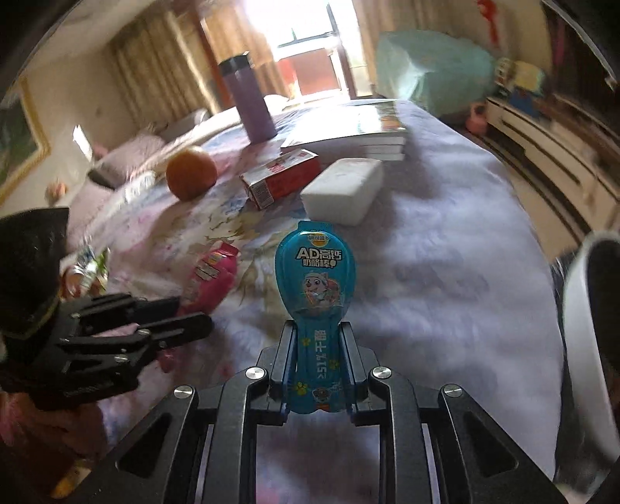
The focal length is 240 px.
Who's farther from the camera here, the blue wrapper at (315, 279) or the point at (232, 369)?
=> The point at (232, 369)
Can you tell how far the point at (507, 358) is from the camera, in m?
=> About 0.095m
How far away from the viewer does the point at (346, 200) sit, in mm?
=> About 185mm
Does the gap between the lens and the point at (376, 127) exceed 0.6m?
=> No
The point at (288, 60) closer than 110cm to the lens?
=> No
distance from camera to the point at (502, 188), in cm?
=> About 17.4cm
